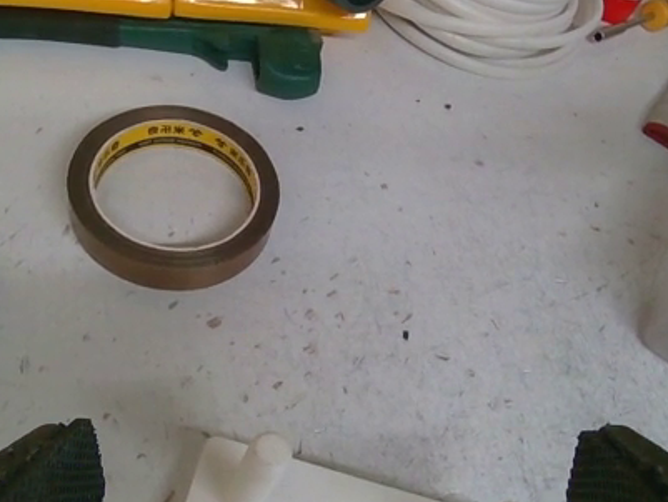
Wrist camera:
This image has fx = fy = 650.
Operator: Which object, the surface at column 460, row 20 or the surface at column 368, row 301, has more distance to the camera?
(A) the surface at column 368, row 301 (B) the surface at column 460, row 20
Robot: B
Operator: Which object, the surface at column 408, row 311 or the surface at column 294, row 57, has more distance to the camera?
(A) the surface at column 294, row 57 (B) the surface at column 408, row 311
Robot: A
Operator: Which object, the surface at column 585, row 232 or the surface at column 270, row 210, has more distance to the camera?
(A) the surface at column 270, row 210 (B) the surface at column 585, row 232
Robot: B
Operator: Straight-line distance, the surface at column 294, row 57 to the surface at column 408, row 311?
(A) 0.318 m (B) 0.616 m (C) 0.164 m
Robot: C
Operator: Depth to the surface at column 230, row 202, please.
(A) 0.695 m (B) 0.336 m (C) 1.439 m
Robot: B
Operator: What is the true 3D distance from the surface at column 230, row 202 to the surface at column 460, row 20?
(A) 0.120 m (B) 0.070 m (C) 0.041 m (D) 0.205 m
Robot: D
